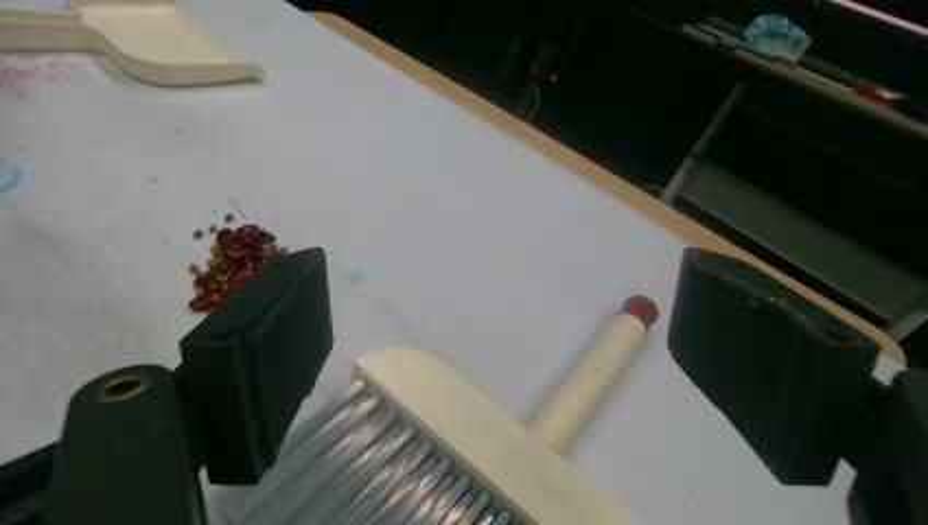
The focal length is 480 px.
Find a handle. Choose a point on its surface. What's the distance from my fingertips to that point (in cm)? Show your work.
Where the fingertips would meet: at (500, 290), depth ≈ 11.2 cm
Handle: at (559, 421), depth ≈ 22.4 cm
Forward = object depth - fingertip depth = 22.4 - 11.2 = 11.2 cm
Right of the fingertips ≈ 3.6 cm
Down from the fingertips ≈ 6.8 cm
Distance = sqrt(forward^2 + right^2 + down^2) = sqrt(11.2^2 + 3.6^2 + 6.8^2) = 13.6 cm
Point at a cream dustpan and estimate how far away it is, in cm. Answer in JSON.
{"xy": [141, 31], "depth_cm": 43.0}
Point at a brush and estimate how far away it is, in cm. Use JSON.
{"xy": [410, 453], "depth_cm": 18.5}
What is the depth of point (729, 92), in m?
1.453
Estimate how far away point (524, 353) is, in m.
0.264
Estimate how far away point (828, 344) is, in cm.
6.4
